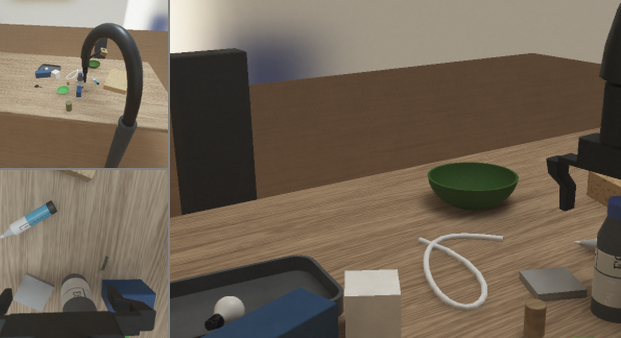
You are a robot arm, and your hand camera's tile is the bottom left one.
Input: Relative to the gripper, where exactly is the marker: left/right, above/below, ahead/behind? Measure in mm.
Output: Shift 39mm to the left, 79mm up and 51mm forward.
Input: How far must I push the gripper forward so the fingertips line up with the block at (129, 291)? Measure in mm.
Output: The block at (129, 291) is 32mm ahead.
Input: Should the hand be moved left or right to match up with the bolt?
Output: Right.
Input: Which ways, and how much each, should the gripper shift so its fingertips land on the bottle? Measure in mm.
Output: Shift 21mm to the right, 8mm down and 9mm forward.
